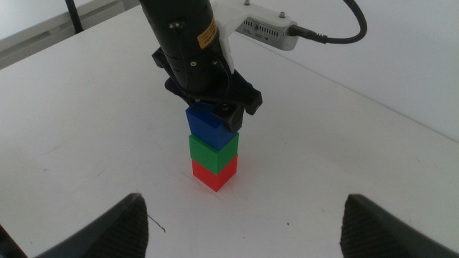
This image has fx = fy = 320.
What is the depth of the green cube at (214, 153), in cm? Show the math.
Physical size: about 6.7 cm
Opposite edges: (191, 155), (237, 153)
Size in pixels = sqrt((237 - 191)^2 + (155 - 153)^2) = 46 px
Depth = focal length * physical size / size in pixels = 320 * 6.7 / 46 = 46.6 cm
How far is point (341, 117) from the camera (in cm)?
63.4
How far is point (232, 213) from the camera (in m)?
0.482
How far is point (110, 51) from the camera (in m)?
0.718
